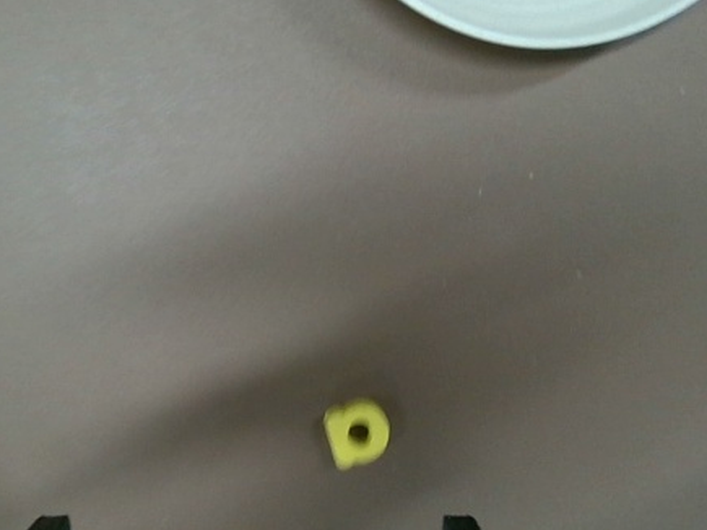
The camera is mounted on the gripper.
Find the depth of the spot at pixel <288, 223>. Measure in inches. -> 10.1 in
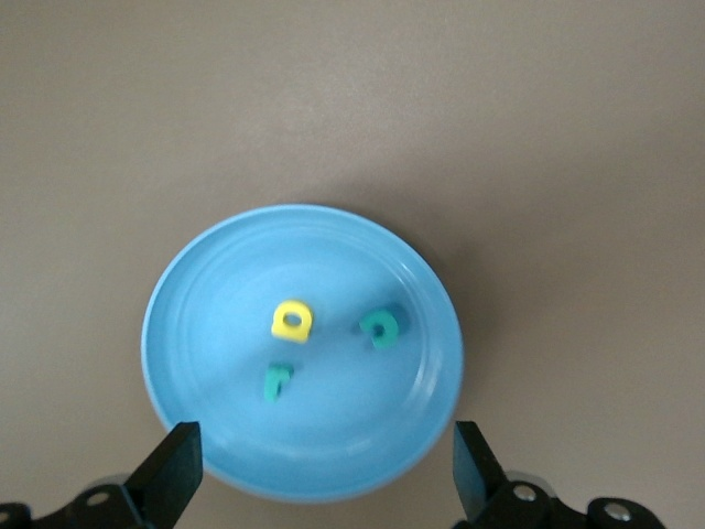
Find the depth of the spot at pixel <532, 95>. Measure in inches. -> 10.0 in
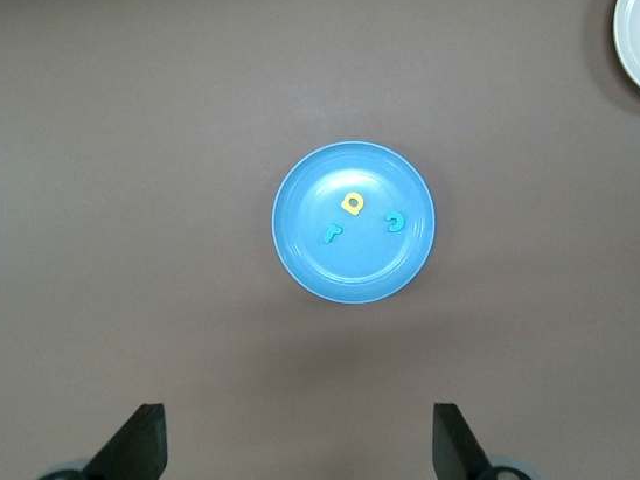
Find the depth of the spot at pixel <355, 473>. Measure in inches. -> 24.0 in
